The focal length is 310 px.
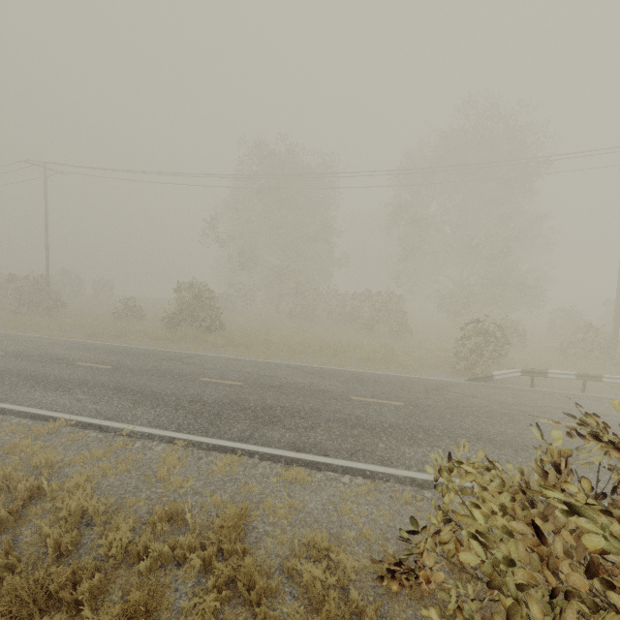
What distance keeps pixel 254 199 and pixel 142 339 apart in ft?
52.0

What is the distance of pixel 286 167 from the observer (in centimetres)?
2409

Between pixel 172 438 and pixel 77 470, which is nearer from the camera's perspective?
pixel 77 470

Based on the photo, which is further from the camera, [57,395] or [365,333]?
[365,333]

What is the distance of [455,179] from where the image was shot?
2389 cm

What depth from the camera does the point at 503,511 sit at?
3.12 meters

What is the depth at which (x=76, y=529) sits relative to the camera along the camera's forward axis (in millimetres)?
5074

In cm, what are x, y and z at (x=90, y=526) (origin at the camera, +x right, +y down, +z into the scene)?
(-384, 379, 543)

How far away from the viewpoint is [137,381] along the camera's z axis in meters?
11.5

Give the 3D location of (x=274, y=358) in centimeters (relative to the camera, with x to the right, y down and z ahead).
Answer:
(-185, 256, 1620)

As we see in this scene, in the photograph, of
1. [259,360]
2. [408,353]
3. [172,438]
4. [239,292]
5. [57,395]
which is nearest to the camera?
[172,438]

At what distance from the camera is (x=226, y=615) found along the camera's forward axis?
4168 mm

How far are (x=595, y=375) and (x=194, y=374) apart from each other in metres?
16.3

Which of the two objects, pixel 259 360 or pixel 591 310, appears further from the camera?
pixel 591 310

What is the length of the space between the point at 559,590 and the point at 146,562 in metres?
5.26

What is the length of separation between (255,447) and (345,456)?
88.7 inches

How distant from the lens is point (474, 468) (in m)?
3.52

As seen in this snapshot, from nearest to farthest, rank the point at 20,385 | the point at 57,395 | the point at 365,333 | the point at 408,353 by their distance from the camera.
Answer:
the point at 57,395 → the point at 20,385 → the point at 408,353 → the point at 365,333

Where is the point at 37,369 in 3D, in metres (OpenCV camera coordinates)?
(-10.80, 2.36, 12.28)

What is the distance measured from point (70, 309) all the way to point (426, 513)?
104 feet

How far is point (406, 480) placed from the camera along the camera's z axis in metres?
6.86

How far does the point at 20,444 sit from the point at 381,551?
8.50 meters
